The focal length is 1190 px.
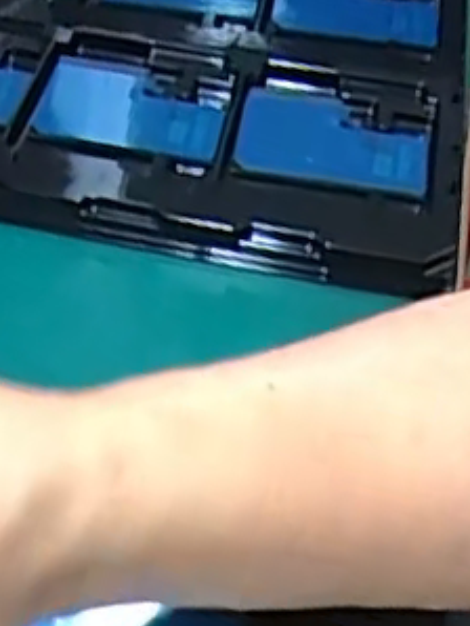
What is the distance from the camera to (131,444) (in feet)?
0.848

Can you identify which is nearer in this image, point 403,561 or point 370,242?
point 403,561

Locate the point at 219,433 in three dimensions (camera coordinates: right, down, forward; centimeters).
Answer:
(-0.4, 2.7, 27.2)

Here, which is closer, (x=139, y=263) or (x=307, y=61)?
(x=139, y=263)

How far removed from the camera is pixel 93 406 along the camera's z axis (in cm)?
26.0

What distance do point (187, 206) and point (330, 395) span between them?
23.0 cm

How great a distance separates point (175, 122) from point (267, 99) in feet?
0.178

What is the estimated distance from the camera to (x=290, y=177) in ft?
1.814

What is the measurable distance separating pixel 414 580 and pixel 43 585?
114 millimetres

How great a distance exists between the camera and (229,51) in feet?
2.005

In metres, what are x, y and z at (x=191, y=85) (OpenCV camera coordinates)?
(-0.022, -0.115, 0.597)

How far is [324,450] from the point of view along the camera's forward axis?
0.288 metres

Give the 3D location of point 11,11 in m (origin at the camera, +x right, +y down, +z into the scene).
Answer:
(-0.117, -0.158, 0.612)

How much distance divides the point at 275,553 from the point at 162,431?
0.154 ft

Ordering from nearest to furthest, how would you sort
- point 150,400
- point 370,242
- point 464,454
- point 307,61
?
point 150,400
point 464,454
point 370,242
point 307,61

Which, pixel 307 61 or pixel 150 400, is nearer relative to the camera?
pixel 150 400

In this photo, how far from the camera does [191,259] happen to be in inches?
20.48

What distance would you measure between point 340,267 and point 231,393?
237 millimetres

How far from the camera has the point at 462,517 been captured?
1.031 ft

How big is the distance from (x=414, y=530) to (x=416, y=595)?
0.077 ft

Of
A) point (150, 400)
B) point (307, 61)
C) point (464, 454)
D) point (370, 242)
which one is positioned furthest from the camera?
point (307, 61)

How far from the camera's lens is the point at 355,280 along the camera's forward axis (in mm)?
517

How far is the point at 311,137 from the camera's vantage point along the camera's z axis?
1.872 ft
